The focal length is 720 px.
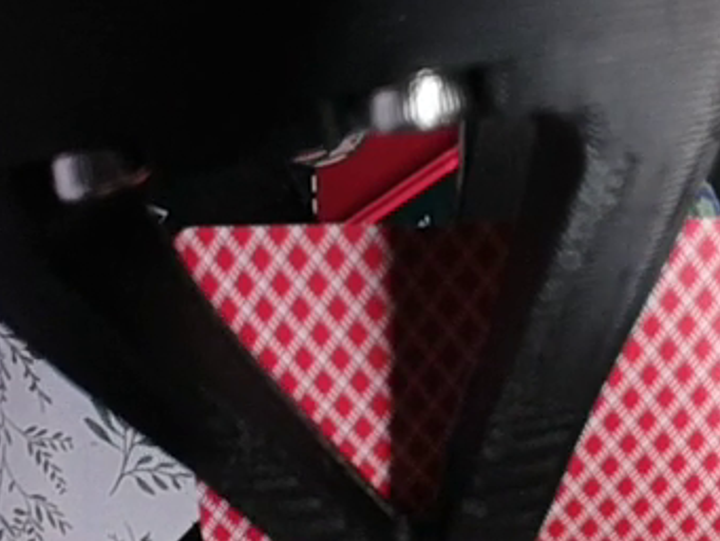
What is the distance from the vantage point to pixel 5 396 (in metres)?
0.28

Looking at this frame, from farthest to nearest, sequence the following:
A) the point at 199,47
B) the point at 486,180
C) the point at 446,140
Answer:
the point at 446,140, the point at 486,180, the point at 199,47

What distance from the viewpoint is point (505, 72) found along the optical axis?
4.0cm

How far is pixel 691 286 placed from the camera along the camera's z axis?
0.07 metres

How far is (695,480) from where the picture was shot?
0.235 ft

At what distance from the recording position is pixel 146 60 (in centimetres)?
3.9

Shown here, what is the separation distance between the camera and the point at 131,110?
0.134 feet

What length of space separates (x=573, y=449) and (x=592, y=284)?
0.063 ft

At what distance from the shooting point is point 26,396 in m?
0.27

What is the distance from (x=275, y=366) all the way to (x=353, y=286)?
0.01m

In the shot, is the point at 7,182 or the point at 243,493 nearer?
the point at 7,182

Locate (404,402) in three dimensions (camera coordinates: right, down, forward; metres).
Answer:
(0.004, 0.014, 0.075)

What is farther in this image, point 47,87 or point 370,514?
point 370,514

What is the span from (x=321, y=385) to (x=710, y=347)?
4.1 cm

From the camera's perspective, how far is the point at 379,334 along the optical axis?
74 millimetres

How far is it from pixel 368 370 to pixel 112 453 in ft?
0.74

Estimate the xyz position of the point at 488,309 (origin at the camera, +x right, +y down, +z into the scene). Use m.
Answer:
(0.013, 0.004, 0.072)
